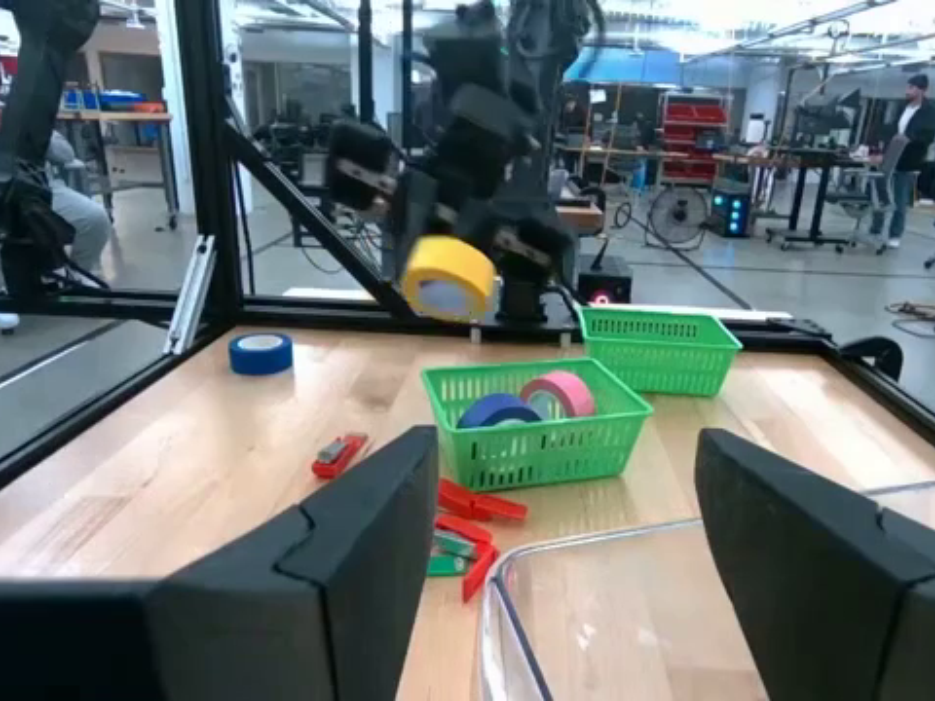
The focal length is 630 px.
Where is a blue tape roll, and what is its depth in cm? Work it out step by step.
Location: (501, 411)
Opposite edges: (465, 412), (529, 406)
Apparent size = sqrt((529 - 465)^2 + (412 - 406)^2) = 64 px
Actual size ≈ 4.4 cm
Distance from the camera = focal length * actual size / apparent size = 630 * 4.4 / 64 = 43.3 cm
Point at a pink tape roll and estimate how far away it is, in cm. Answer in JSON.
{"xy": [560, 392], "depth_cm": 47.3}
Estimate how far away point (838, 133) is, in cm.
447.7
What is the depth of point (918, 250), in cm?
510.1
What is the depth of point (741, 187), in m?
4.650
